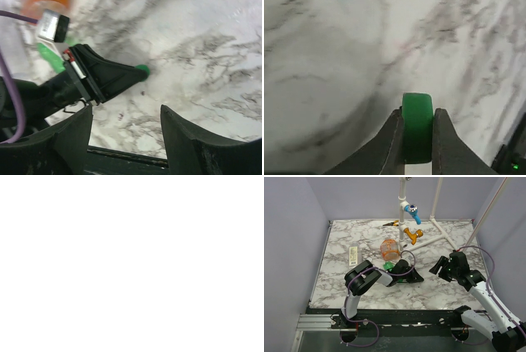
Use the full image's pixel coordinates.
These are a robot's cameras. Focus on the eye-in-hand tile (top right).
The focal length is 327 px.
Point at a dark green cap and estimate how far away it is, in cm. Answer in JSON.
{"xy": [417, 136], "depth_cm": 13.0}
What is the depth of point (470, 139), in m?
0.281
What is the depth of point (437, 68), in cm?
19.5
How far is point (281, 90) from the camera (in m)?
0.103
